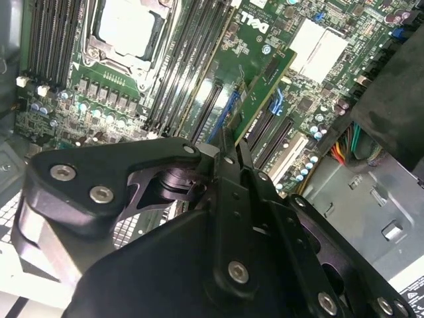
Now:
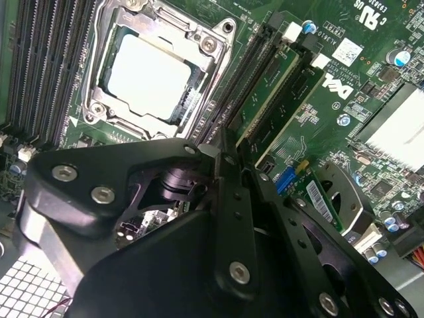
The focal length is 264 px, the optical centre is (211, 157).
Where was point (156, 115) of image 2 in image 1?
[133, 54]
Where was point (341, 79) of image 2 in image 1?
[259, 18]
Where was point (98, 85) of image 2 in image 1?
[92, 34]
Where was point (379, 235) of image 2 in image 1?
[306, 140]
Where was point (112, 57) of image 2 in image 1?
[100, 13]
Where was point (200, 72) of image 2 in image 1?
[161, 19]
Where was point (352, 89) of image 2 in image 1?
[268, 25]
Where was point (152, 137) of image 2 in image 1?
[133, 72]
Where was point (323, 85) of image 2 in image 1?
[247, 23]
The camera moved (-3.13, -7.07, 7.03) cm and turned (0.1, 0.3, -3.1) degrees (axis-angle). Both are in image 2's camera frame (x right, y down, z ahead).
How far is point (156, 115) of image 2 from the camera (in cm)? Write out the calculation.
In image 1: (133, 54)
Lens distortion: small
Without the rotation = (133, 54) rotated by (-0.1, -0.3, 3.1) degrees = (137, 50)
Disparity in y = 50 - 115 = -65 px
Pixels from centre = 50 - 157 = -107 px
Depth = (focal length * move down - pixels from centre * move ahead) / disparity = (264 * (-7.07) - (-107) * 7.03) / (-65) = (-1866.48 - (-752.21)) / (-65) = -1114.27 / (-65) = 17.1 cm
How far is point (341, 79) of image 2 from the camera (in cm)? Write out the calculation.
In image 1: (259, 18)
Lens distortion: small
Without the rotation = (259, 18) rotated by (-0.1, -0.3, 3.1) degrees = (265, 21)
Disparity in x = 265 - 341 = -76 px
Pixels from centre = 265 - 211 = 54 px
Depth = (focal length * move right - pixels from centre * move ahead) / disparity = (264 * (-3.13) - 54 * 7.03) / (-76) = (-826.32 - 379.62) / (-76) = -1205.94 / (-76) = 15.9 cm
